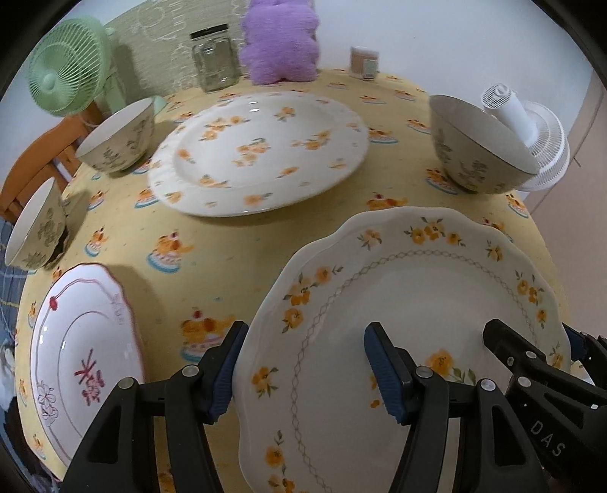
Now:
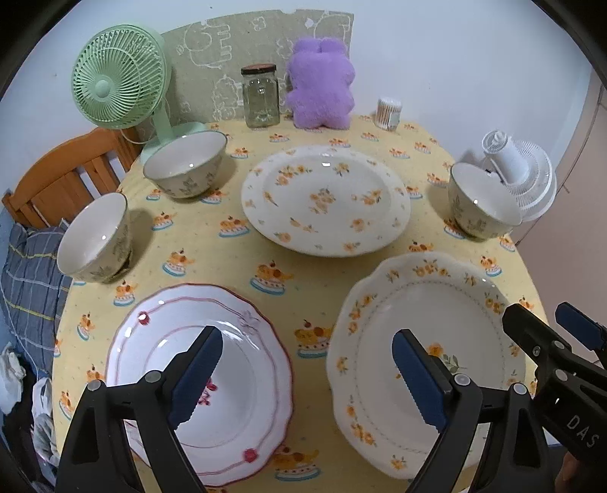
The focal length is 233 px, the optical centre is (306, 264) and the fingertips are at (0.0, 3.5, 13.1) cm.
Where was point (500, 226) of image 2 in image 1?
[508, 171]
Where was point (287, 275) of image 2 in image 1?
[186, 247]
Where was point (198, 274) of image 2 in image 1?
[108, 252]
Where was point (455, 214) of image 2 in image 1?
[442, 157]
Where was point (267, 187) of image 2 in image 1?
[185, 144]
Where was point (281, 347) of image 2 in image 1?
[136, 340]
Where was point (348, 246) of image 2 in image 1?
[251, 199]
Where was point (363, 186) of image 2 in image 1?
[309, 129]
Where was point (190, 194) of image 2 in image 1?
[117, 166]
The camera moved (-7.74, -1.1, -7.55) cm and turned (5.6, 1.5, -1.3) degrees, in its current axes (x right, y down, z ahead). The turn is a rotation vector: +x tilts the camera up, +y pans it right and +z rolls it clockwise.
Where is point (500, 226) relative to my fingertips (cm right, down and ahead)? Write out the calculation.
Match in image 1: (508, 171)
Lens distortion: too large to triangulate
Estimated depth ≈ 20.2 cm
Right of the camera ≈ 23.1 cm
Down from the camera ≈ -4.6 cm
From the fingertips = (right, down, depth) - fingertips = (23.1, -4.6, 20.2) - (0.0, 3.5, 13.1) = (23.1, -8.1, 7.1) cm
Between the fingers? no
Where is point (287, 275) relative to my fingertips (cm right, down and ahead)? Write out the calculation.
Match in image 1: (186, 247)
Lens distortion: too large to triangulate
Estimated depth ≈ 23.8 cm
Right of the camera = (x - centre x) × depth / focal length = (287 - 306) × 23.8 / 233 = -1.9 cm
Down from the camera = (y - centre y) × depth / focal length = (275 - 264) × 23.8 / 233 = 1.1 cm
From the fingertips = (right, down, depth) - fingertips = (-1.9, 1.1, 23.8) - (0.0, 3.5, 13.1) = (-1.9, -2.4, 10.7) cm
Between the fingers? no
